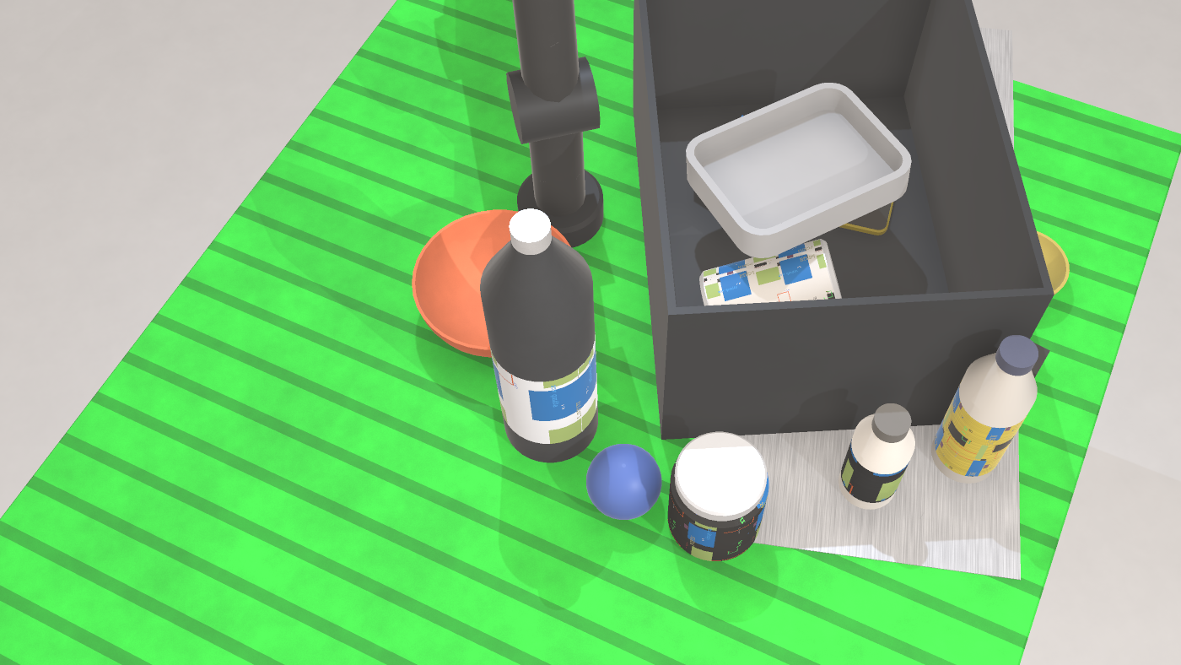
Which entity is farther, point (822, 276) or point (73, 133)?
point (73, 133)

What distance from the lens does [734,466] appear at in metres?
1.041

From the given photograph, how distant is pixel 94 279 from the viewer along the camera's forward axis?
2.103 meters

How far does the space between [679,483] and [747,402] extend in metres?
0.120

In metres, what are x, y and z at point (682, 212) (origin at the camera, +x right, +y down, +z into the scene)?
(0.094, -0.123, 1.296)

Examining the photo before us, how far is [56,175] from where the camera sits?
7.277 feet

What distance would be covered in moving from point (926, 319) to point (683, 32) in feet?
1.410

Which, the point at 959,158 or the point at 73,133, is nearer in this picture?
the point at 959,158

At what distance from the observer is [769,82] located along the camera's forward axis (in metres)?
1.338

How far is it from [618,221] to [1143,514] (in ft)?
3.370

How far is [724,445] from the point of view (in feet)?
3.447

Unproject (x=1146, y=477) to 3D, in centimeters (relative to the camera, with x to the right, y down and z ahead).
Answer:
(82.7, 21.5, 187.8)

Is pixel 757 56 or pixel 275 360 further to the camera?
pixel 757 56

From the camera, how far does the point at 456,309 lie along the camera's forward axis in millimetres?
1239

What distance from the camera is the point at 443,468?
1.159m

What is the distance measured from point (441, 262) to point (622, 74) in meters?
0.326

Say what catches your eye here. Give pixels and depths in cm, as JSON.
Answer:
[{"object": "bottle", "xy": [542, 340], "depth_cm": 97.0}]

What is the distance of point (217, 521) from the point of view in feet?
3.731
